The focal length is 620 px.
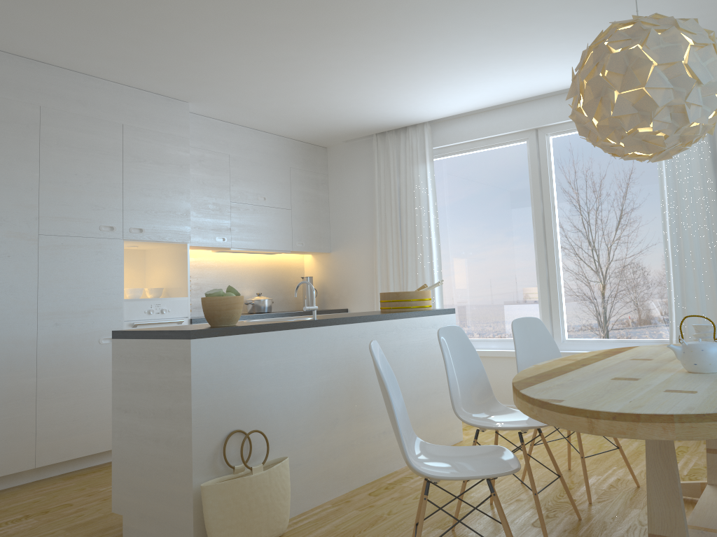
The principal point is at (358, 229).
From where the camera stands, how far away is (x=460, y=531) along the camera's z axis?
2.77 meters

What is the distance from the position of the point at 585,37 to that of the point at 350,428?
2.91m

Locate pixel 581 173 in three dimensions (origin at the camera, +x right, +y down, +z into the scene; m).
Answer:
(1.87, -0.47, 5.20)

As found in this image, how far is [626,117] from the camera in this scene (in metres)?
2.50

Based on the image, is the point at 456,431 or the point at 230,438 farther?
the point at 456,431

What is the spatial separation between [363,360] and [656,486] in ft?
6.18

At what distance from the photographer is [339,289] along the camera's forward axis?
21.5 ft

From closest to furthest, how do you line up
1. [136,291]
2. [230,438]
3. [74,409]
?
[230,438]
[74,409]
[136,291]

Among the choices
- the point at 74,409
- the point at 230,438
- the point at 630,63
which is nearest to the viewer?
the point at 630,63

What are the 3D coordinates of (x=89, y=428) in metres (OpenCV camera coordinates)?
(-1.78, 1.32, 4.12)

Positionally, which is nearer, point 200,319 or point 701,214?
point 701,214

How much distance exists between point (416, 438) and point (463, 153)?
387 centimetres

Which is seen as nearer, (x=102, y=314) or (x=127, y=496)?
(x=127, y=496)

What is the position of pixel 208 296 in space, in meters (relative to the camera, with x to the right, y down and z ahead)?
(-0.72, 0.32, 2.95)

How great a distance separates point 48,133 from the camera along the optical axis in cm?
410

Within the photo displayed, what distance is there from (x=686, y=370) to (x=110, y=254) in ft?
11.9

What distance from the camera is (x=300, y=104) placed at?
5235 millimetres

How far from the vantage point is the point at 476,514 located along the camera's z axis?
9.72ft

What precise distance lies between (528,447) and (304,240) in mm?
3060

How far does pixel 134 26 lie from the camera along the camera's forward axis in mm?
3654

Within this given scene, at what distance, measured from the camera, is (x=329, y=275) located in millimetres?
6646

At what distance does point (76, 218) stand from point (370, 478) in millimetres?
2565

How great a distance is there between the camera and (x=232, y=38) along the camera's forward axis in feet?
12.7
